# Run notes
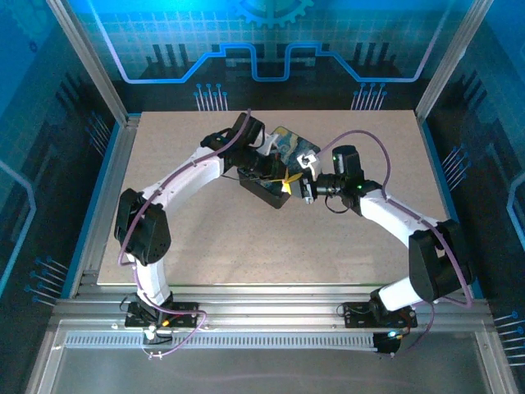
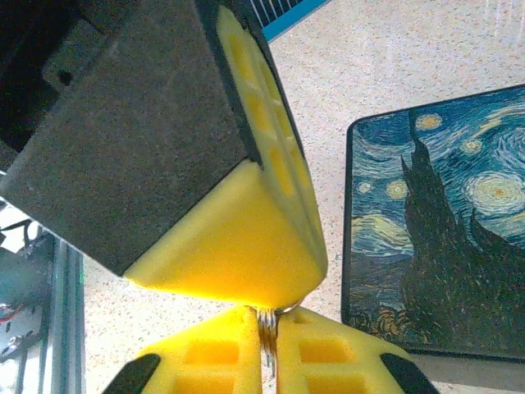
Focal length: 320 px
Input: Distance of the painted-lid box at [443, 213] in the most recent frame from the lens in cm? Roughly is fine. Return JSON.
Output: {"result_cm": 19}
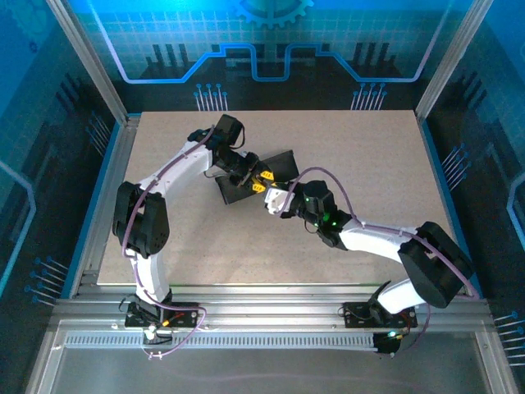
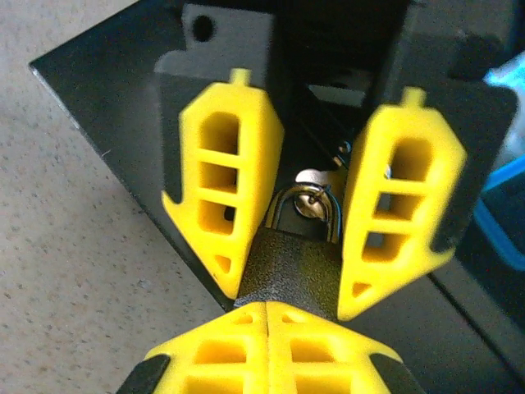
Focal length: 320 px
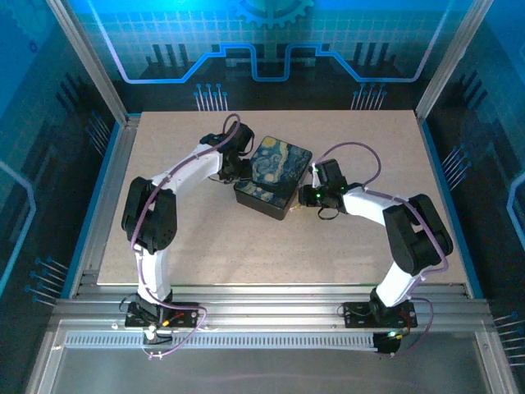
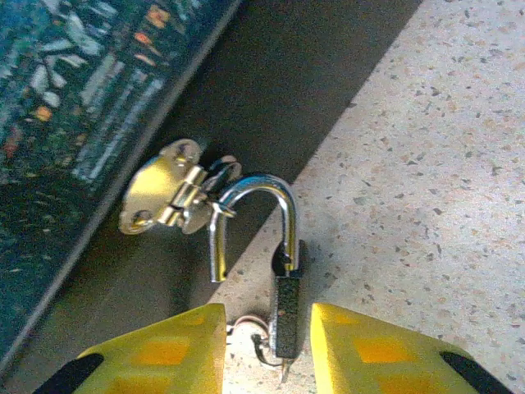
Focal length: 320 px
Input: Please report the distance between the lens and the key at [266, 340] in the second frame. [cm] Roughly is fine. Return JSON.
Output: {"result_cm": 8}
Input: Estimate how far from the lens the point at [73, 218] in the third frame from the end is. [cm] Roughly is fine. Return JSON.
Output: {"result_cm": 24}
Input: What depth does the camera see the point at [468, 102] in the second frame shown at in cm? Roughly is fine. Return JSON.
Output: {"result_cm": 23}
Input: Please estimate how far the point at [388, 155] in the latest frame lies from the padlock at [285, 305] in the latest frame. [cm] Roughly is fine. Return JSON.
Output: {"result_cm": 7}
